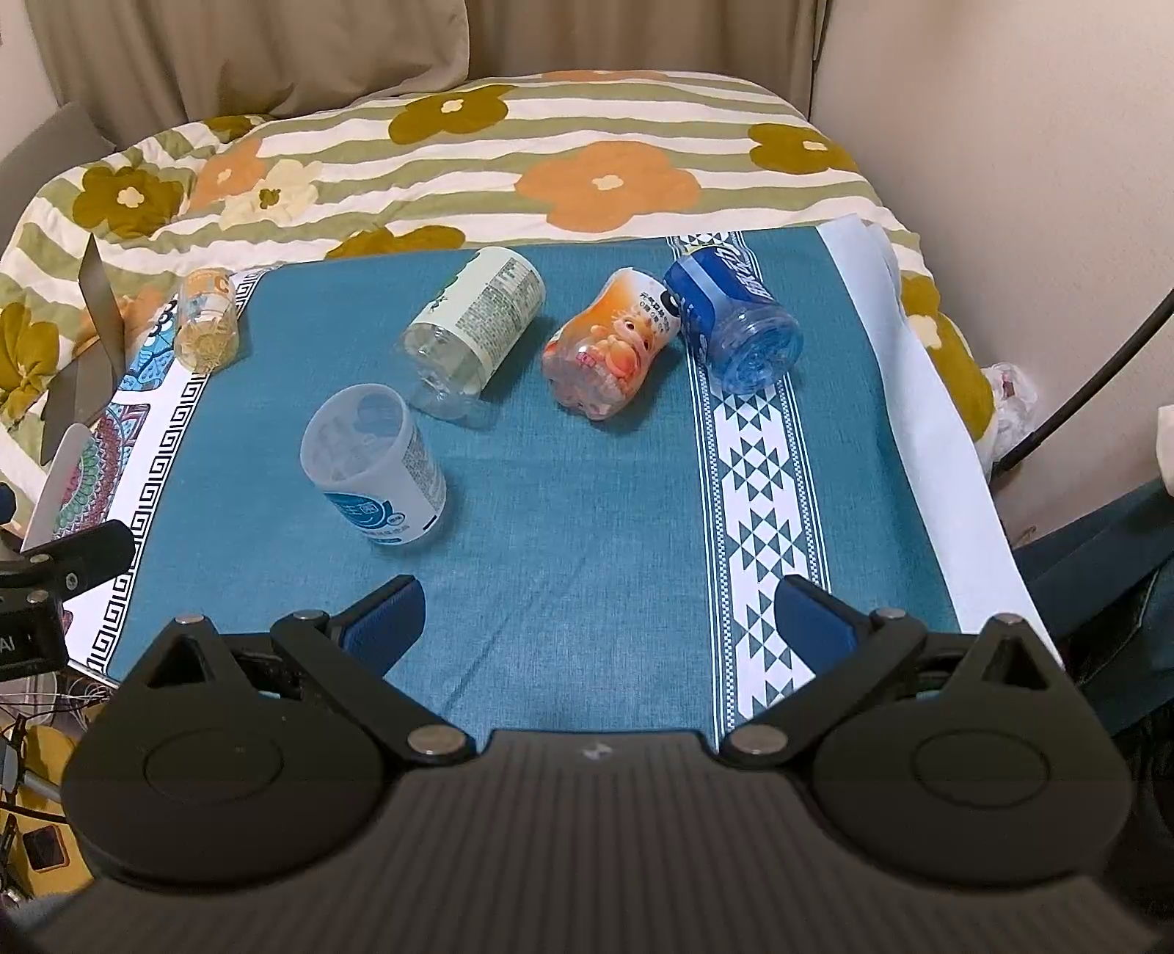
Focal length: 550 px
### Can you estimate how long the blue bottle is, in cm?
About 10.1 cm.

### How far does the blue bottle near 743,336 sit from the striped floral blanket near 552,157, in cm?
About 72.5 cm.

### Which one is less deep in the scene, the blue bottle or the striped floral blanket?
The blue bottle.

